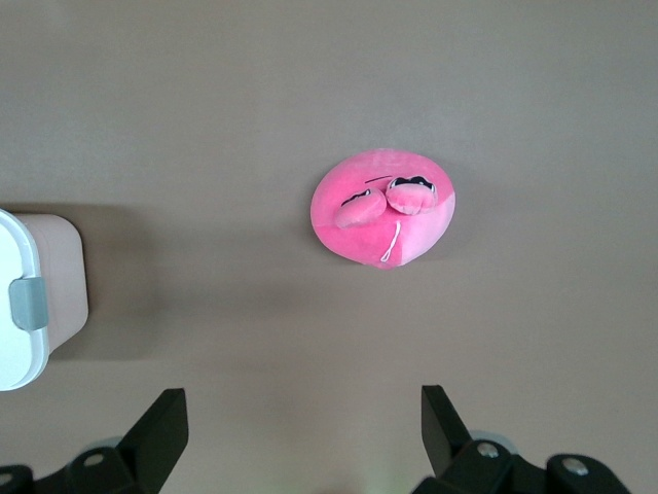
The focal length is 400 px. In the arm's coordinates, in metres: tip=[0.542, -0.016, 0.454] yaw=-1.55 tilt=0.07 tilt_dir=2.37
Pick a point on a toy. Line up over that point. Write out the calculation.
Toy: at (386, 206)
Going straight down, the gripper lands at: (333, 248)
Gap right in the image ~ 0.060 m
Gap up in the image ~ 0.060 m
Image right, in the arm's axes = (cos(yaw), sin(yaw)) = (cos(-1.55), sin(-1.55)) = (0.021, -1.000)
Image up, in the arm's axes = (-sin(yaw), cos(yaw)) = (1.000, 0.021)
Move = gap right * image right + gap up * image up = 0.060 * (0.021, -1.000) + 0.060 * (1.000, 0.021) = (0.061, -0.059) m
Target = tip + move = (0.542, -0.016) + (0.061, -0.059) = (0.603, -0.075) m
Length of the move = sqrt(0.061**2 + (-0.059)**2) = 0.085 m
Lined up to begin with (within 0.02 m)? 0.085 >= 0.02, so no
